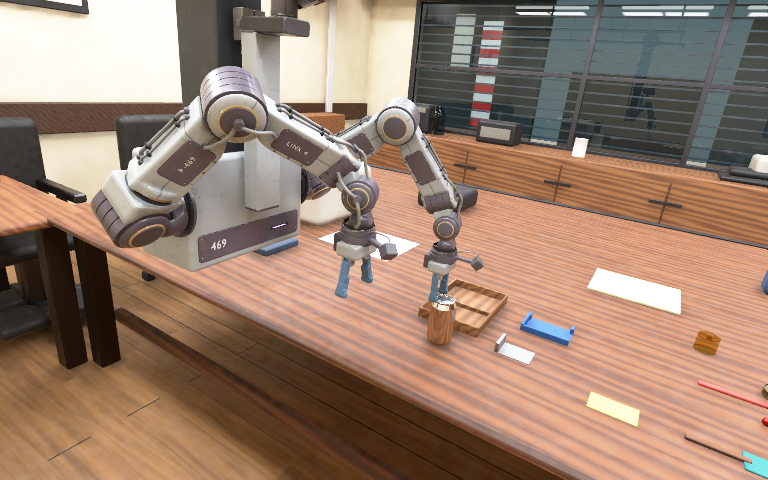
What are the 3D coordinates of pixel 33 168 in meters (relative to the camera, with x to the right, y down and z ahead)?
(-1.886, -0.385, 2.405)

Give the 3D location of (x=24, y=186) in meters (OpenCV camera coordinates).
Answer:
(-1.724, -0.257, 2.144)

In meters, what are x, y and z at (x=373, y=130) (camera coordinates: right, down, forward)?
(-0.023, -0.237, 0.966)

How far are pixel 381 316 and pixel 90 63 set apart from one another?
3055 millimetres

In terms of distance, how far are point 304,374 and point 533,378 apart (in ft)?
4.530

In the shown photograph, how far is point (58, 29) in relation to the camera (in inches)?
112.98

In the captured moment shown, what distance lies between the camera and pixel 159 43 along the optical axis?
3.424 metres

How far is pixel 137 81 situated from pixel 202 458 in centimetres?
287.7

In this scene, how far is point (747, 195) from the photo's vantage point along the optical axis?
3.334 metres

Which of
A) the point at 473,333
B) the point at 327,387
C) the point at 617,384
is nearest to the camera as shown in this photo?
the point at 617,384

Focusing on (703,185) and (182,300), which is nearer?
(182,300)

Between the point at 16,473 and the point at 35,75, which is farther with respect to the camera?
the point at 35,75

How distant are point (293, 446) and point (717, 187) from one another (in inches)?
140.28

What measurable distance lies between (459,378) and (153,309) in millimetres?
2200

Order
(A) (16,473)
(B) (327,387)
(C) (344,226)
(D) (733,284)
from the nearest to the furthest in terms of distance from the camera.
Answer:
(C) (344,226) < (A) (16,473) < (D) (733,284) < (B) (327,387)

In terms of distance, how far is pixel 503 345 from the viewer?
1.168 metres

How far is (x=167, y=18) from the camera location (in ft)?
11.245

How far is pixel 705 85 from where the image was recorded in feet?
12.630

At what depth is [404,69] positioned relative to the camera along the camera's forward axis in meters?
5.402

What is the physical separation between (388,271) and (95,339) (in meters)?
1.459

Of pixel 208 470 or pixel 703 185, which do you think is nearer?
pixel 208 470

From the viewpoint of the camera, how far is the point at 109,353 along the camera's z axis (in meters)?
2.092

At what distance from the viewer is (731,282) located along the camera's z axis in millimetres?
1734
